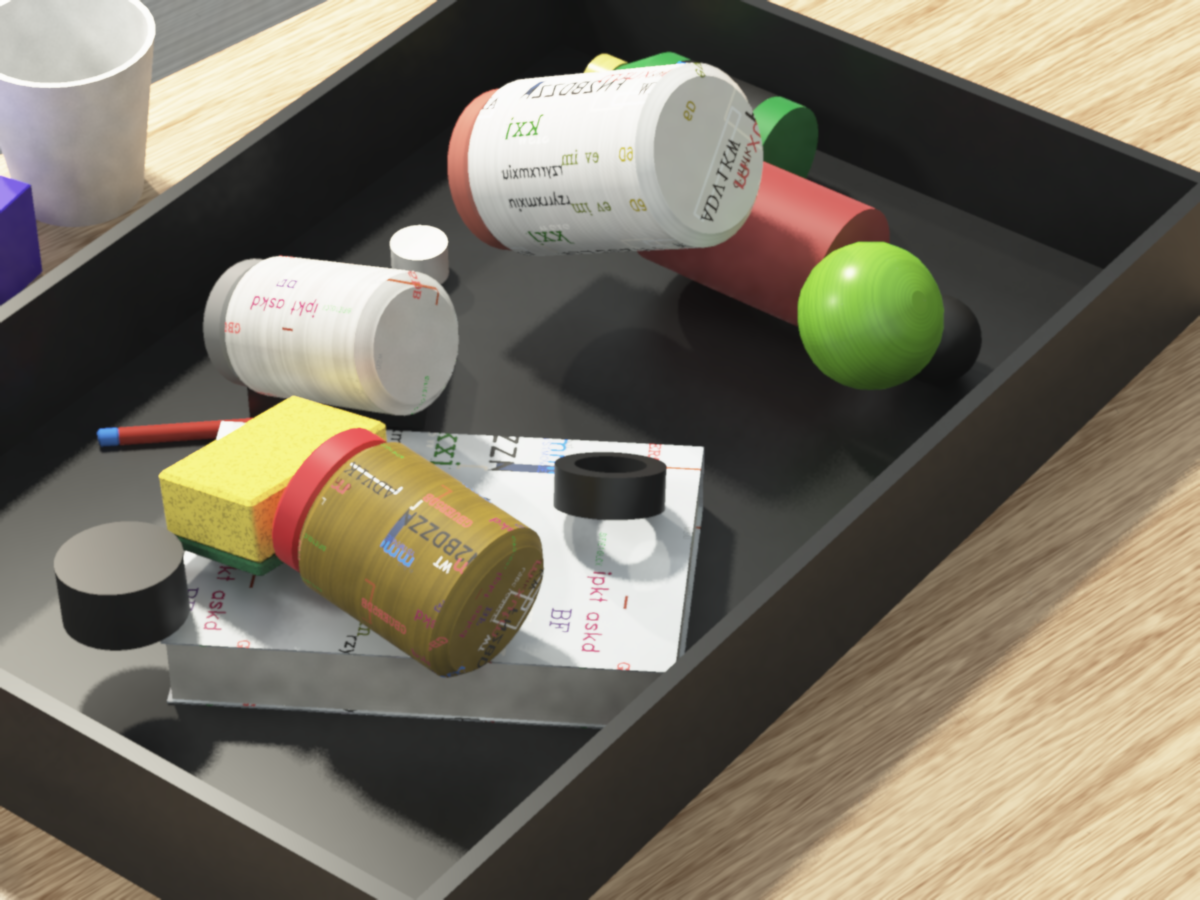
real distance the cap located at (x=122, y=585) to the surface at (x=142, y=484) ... 0.5 feet
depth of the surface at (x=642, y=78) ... 5.9 feet
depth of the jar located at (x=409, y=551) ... 5.3 feet
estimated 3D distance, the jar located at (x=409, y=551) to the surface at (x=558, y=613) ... 0.3 feet
